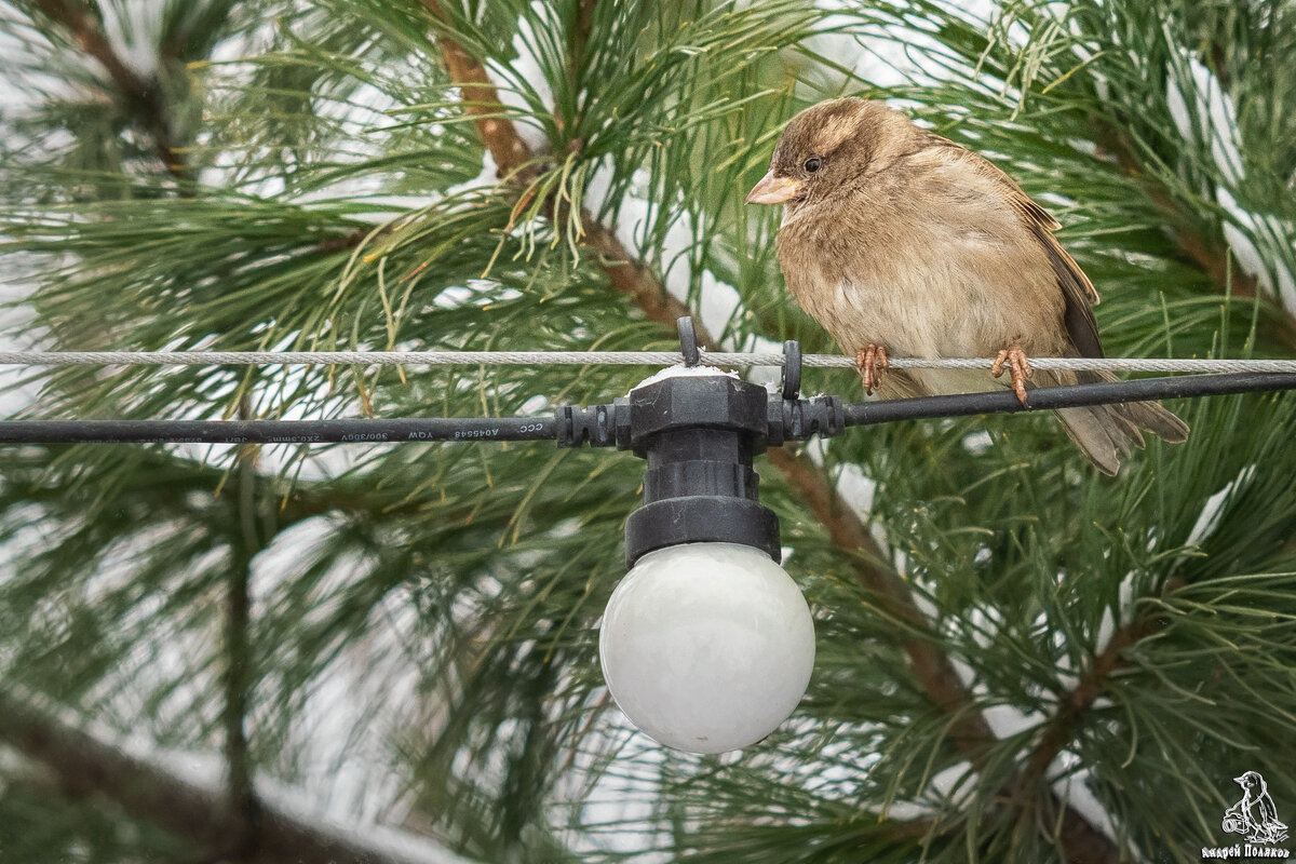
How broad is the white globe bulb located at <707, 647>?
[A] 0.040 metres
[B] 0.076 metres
[A] 0.040 metres
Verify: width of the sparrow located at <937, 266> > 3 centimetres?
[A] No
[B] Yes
[B] Yes
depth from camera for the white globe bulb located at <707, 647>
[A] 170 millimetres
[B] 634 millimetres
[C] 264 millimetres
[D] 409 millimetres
[D] 409 millimetres
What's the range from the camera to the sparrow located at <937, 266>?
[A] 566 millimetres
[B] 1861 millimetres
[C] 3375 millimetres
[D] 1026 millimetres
[A] 566 millimetres
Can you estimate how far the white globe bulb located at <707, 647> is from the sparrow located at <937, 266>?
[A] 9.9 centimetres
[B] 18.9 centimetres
[B] 18.9 centimetres
